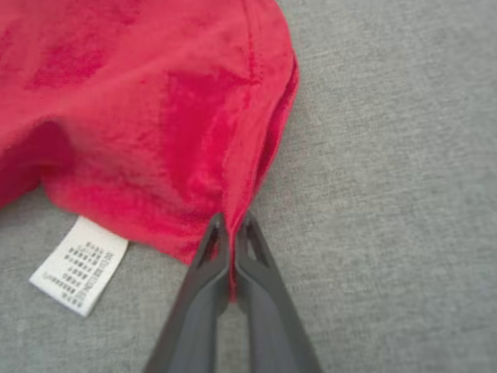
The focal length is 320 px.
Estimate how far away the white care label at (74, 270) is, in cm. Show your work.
Actual size ≈ 2.9 cm
Endpoints: (56, 300), (102, 227)
Apparent size = √((102 - 56)² + (300 - 227)²) = 86 px
Distance = focal length · actual size / apparent size = 320 · 2.9 / 86 = 10.8 cm
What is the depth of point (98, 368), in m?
0.099
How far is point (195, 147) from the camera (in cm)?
11.7
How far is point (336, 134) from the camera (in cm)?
11.4
